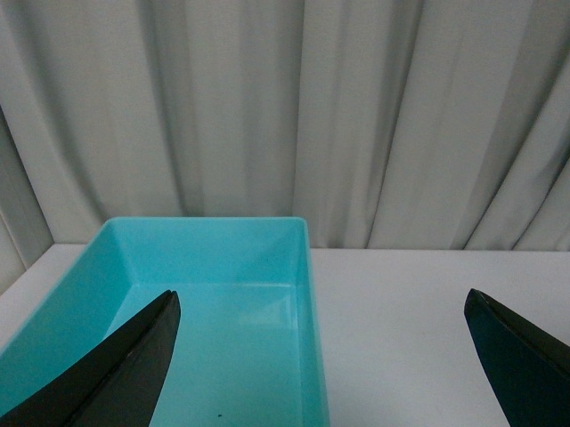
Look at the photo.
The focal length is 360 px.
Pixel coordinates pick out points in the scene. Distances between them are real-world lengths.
**Question:** How distant is the spot at (x=248, y=242) from the spot at (x=492, y=79)?
**Answer:** ~34.5 cm

**Question:** Is there a turquoise bin in view? Return a boolean.
**Answer:** true

**Question:** Now find how far the spot at (x=372, y=340) is from the spot at (x=120, y=166).
**Answer:** ~39.1 cm

**Question:** What distance is the grey curtain at (x=293, y=108) from the camera at? Write "not visible" for anything that's not in the picture.
**Answer:** ~44.4 cm

